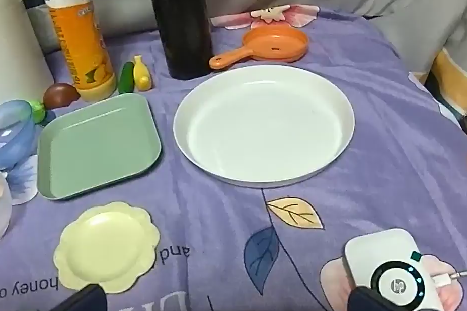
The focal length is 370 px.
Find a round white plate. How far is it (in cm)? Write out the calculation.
Location: (266, 124)
Edges: (173, 126), (354, 126)
Span in pixels = 354 - 173 = 181 px
Actual span ≈ 18.7 cm
Depth = focal length · actual span / span in pixels = 370 · 18.7 / 181 = 38.2 cm
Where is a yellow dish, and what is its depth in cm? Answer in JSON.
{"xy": [106, 248], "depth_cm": 31.1}
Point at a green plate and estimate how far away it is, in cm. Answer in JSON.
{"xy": [106, 142], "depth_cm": 40.4}
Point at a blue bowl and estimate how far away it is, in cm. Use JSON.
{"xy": [6, 148], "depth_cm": 36.6}
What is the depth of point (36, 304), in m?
0.284
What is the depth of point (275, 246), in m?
0.298
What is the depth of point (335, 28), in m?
0.517
